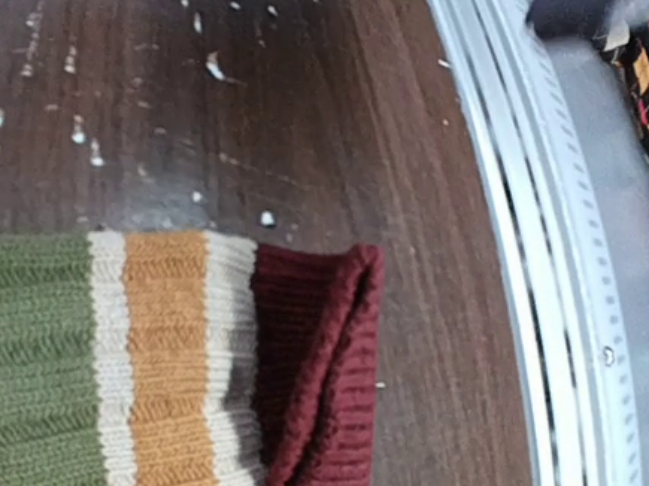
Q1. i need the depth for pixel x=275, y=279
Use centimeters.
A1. 9.3

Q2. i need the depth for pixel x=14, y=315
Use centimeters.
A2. 6.3

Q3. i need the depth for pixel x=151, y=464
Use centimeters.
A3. 7.1

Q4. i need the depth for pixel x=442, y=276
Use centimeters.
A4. 15.2

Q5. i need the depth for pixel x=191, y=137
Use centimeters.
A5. 10.7

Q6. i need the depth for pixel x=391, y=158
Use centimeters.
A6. 15.2

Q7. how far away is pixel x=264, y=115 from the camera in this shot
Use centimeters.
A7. 12.3

